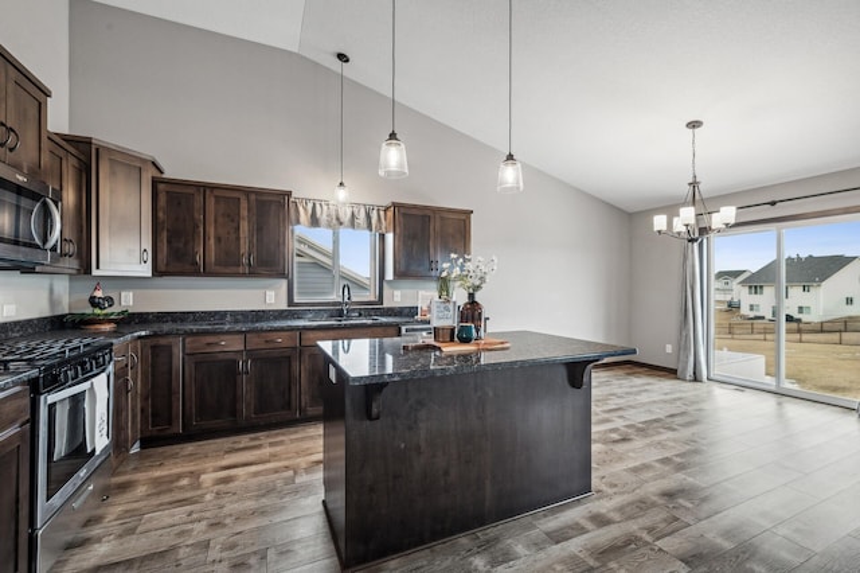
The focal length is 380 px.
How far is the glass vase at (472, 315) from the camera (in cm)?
231.8
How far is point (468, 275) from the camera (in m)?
2.24
